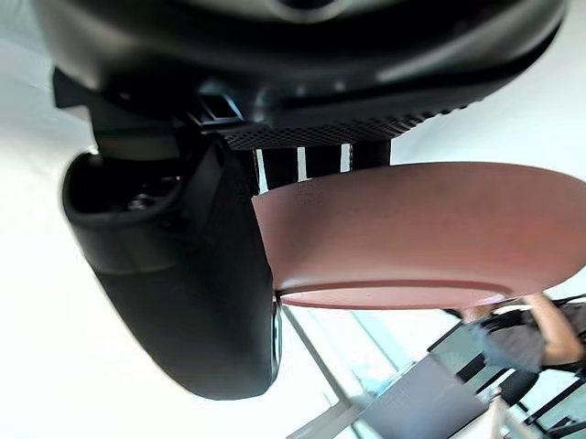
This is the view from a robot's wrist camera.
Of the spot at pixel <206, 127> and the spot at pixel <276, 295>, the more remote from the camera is the spot at pixel <276, 295>.
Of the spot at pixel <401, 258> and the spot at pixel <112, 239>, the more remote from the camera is the spot at pixel <401, 258>.
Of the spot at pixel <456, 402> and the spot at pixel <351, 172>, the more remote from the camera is the spot at pixel <456, 402>.
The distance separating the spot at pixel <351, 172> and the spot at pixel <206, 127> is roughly 39 mm.
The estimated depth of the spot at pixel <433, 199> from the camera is 75 mm.
